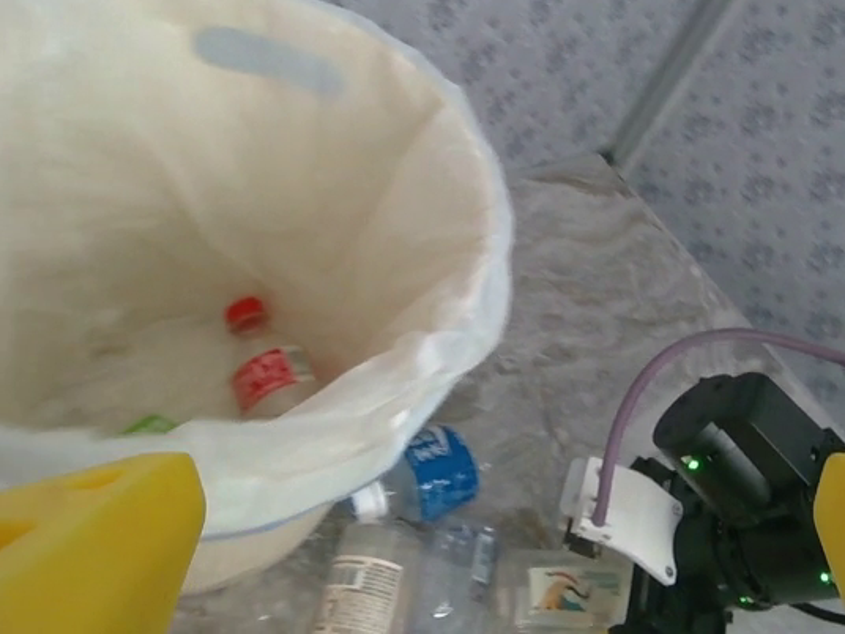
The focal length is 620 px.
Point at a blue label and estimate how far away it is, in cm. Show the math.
Pixel: (440, 461)
Edge pixels: (431, 426), (453, 508)
Size in pixels = √((453 - 431)² + (508 - 426)²) = 85 px
Physical size ≈ 6.2 cm
Distance = focal length · physical size / size in pixels = 620 · 6.2 / 85 = 45.2 cm
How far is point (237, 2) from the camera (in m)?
0.339
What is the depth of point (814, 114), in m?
0.694
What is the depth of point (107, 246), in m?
0.407
